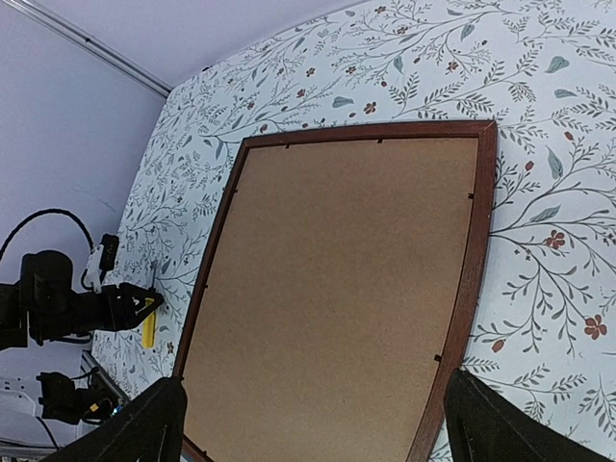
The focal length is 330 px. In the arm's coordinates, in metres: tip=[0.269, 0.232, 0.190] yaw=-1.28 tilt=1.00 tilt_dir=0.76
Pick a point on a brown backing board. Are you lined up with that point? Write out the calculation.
Brown backing board: pixel (349, 168)
Where the gripper would land, going straight down: (440, 368)
Gap right in the picture ≈ -0.068 m
Gap up in the picture ≈ 0.203 m
Picture right, in the arm's axes = (cos(yaw), sin(yaw)) = (cos(-1.28), sin(-1.28)) = (0.287, -0.958)
Picture up, in the arm's axes = (-sin(yaw), cos(yaw)) = (0.958, 0.287)
Move = gap right · picture right + gap up · picture up = -0.068 · (0.287, -0.958) + 0.203 · (0.958, 0.287) = (0.175, 0.123) m
Target = tip + move = (0.269, 0.232) + (0.175, 0.123) = (0.444, 0.355) m
Length of the move = √(0.175² + 0.123²) = 0.214 m
Lined up (within 0.02 m)? 0.214 ≥ 0.02, so no
